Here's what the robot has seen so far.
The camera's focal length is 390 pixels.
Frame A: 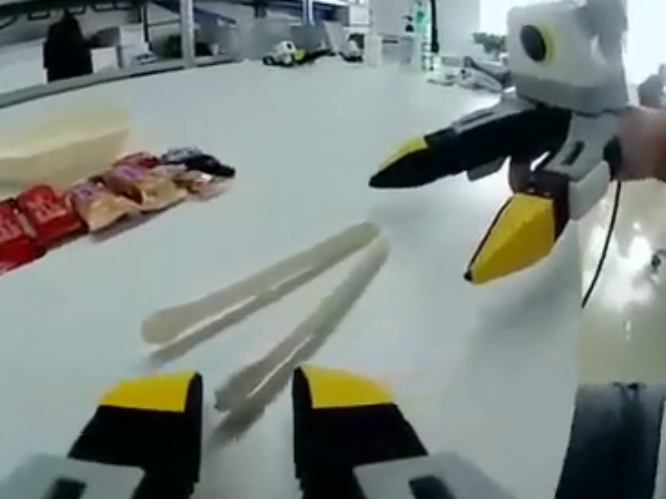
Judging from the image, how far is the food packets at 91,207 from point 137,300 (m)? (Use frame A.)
0.096 meters
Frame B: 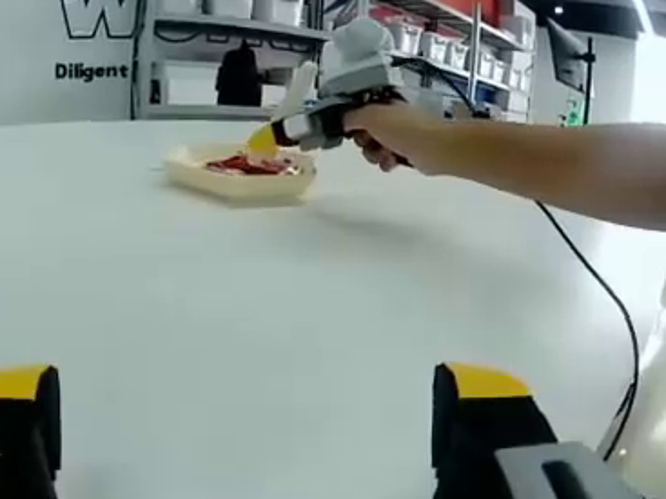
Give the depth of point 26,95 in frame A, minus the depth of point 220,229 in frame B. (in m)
1.298 meters
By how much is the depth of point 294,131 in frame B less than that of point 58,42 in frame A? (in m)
1.682 meters
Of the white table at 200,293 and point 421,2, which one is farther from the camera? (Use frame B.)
point 421,2
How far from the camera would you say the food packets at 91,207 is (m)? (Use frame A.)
0.217 meters
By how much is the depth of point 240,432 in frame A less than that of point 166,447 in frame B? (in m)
0.028 meters
